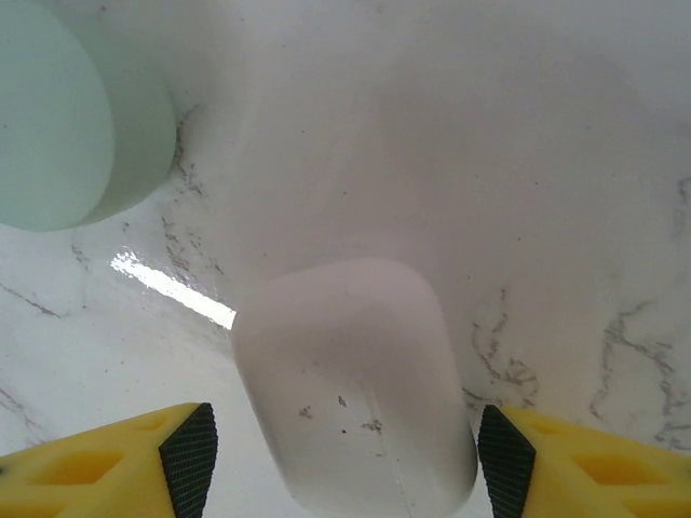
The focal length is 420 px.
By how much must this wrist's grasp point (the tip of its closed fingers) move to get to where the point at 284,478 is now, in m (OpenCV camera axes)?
(-0.015, 0.015, 0.003)

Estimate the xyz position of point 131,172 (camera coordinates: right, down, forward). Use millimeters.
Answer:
(-38, -15, 74)

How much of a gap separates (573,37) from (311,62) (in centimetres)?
4.6

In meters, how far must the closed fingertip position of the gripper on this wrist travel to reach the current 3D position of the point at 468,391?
0.03

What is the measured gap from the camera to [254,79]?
0.08 m

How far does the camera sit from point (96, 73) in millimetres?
65

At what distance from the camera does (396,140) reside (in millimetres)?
81

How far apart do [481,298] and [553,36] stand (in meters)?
0.05

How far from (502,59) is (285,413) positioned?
0.08 meters

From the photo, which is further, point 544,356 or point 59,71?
point 544,356

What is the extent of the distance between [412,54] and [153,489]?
0.281ft

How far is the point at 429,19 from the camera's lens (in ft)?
0.24

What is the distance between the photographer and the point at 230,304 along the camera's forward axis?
10.0 centimetres

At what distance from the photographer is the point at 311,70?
8.1 centimetres

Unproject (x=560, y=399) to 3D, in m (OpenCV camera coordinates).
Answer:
(0.046, 0.031, 0.091)

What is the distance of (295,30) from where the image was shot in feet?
0.26

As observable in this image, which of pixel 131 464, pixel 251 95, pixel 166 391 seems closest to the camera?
pixel 131 464

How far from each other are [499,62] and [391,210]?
33mm

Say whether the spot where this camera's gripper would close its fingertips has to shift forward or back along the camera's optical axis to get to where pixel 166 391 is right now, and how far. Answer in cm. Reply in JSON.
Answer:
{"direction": "forward", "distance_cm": 1.9}

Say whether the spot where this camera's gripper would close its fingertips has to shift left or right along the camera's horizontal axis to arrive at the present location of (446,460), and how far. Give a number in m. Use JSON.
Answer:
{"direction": "right", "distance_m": 0.020}

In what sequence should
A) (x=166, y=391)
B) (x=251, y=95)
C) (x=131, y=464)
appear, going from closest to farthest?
(x=131, y=464) → (x=251, y=95) → (x=166, y=391)

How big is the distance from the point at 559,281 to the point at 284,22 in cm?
7.3

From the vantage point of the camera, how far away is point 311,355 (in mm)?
84

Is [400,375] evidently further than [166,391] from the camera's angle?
No

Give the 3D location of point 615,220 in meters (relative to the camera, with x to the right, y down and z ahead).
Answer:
(0.050, -0.007, 0.078)

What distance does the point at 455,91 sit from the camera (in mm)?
77
